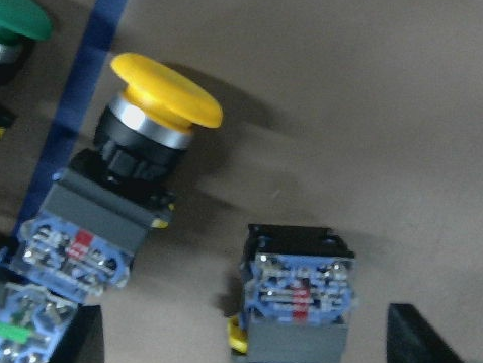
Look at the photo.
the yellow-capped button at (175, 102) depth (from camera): 143 millimetres
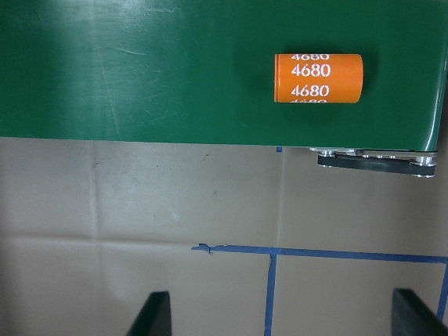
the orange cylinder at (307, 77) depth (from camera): 337 millimetres
